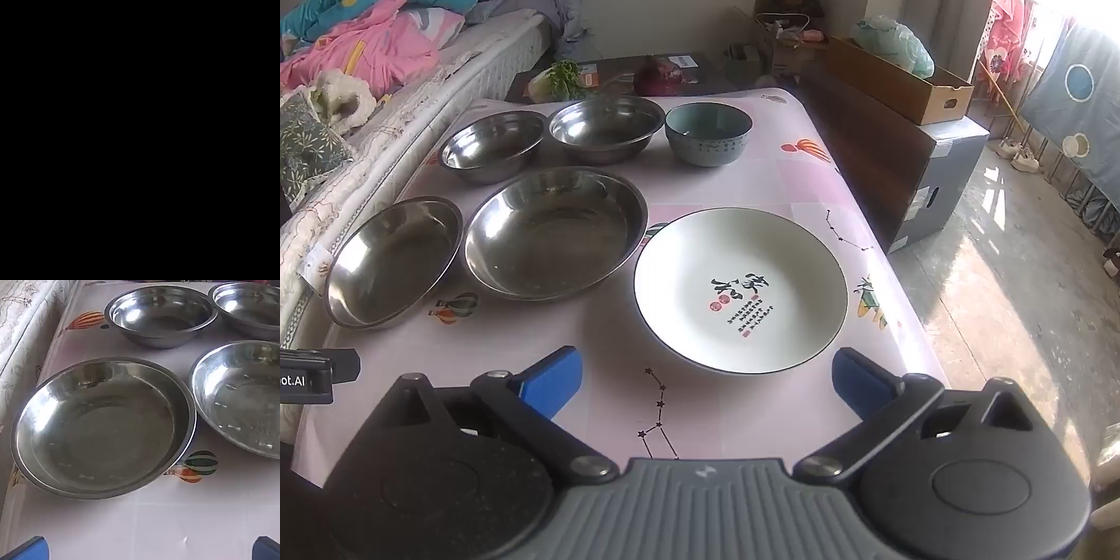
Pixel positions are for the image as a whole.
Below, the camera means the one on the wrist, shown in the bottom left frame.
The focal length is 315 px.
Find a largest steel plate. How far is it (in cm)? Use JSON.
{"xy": [103, 427], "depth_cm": 35.7}
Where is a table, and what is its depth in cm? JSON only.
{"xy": [169, 537], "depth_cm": 28.5}
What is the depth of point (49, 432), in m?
0.353
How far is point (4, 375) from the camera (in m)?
0.486
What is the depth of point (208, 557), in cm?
27.1
